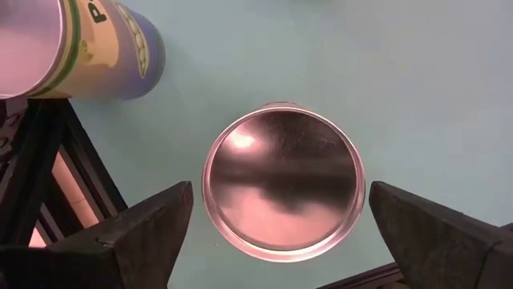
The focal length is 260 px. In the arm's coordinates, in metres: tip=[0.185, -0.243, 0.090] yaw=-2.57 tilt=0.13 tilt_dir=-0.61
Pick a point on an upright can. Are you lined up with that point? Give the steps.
Upright can: pixel (280, 186)
Spot straight below the gripper: (282, 188)
Gap right in the picture: about 0.000 m
Gap up in the picture: about 0.001 m
Picture right, in the arm's axes = (cos(yaw), sin(yaw)) = (cos(-2.57), sin(-2.57)) = (-0.841, -0.541)
Picture up, in the arm's axes = (-sin(yaw), cos(yaw)) = (0.541, -0.841)
Move = gap right * picture right + gap up * picture up = 0.000 * (-0.841, -0.541) + 0.001 * (0.541, -0.841) = (0.001, -0.001) m
Target = tip + move = (0.185, -0.243) + (0.001, -0.001) = (0.186, -0.244) m
Length of the move = sqrt(0.001^2 + (-0.001)^2) = 0.001 m
Lined up (within 0.02 m)? 0.001 < 0.02, so yes
